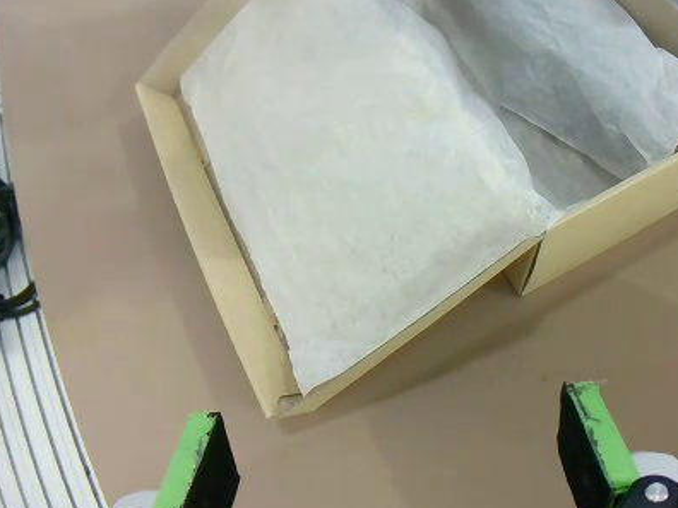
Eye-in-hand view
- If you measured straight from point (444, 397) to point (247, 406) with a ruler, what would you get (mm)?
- Approximately 145 mm.
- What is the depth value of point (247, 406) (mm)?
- 448 mm.
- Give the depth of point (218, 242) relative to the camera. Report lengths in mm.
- The camera is 483 mm from point (218, 242).
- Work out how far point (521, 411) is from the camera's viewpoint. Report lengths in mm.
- Roughly 415 mm from the viewpoint.
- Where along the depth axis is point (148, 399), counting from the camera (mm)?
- 461 mm or so.
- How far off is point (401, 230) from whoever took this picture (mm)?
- Around 399 mm.
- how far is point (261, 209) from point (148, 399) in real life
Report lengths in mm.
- About 174 mm apart.
